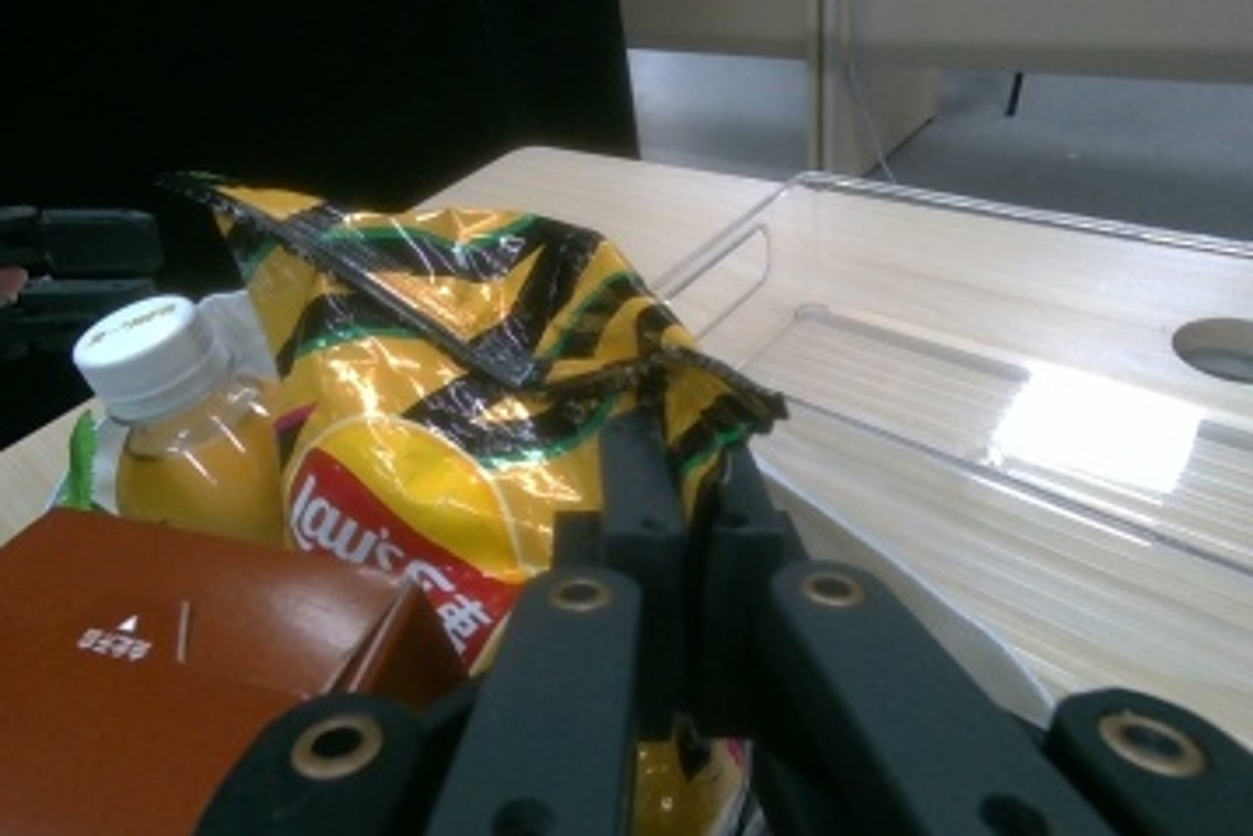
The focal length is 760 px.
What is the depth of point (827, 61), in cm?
155.1
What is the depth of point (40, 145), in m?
1.05
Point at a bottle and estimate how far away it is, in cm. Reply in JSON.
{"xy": [201, 456], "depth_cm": 18.4}
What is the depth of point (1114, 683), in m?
0.24
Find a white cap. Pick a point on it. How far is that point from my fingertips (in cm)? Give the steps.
Where the fingertips would meet: pixel (654, 466), depth ≈ 11.2 cm
White cap: pixel (148, 355), depth ≈ 17.0 cm
Forward = object depth - fingertip depth = 17.0 - 11.2 = 5.8 cm
Right of the fingertips ≈ -10.9 cm
Down from the fingertips ≈ -2.1 cm
Distance = sqrt(forward^2 + right^2 + down^2) = sqrt(5.8^2 + (-10.9)^2 + (-2.1)^2) = 12.5 cm
